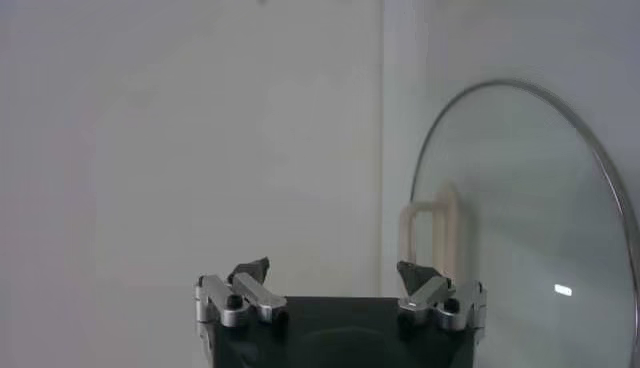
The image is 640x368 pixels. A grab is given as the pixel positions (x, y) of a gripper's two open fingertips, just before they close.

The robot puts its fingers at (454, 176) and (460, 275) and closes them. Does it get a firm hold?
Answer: Yes

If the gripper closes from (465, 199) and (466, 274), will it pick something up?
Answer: No

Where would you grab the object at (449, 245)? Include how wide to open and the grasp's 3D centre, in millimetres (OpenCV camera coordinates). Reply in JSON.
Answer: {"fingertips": [[464, 276], [473, 177]], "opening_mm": 87, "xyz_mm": [126, 36, 281]}

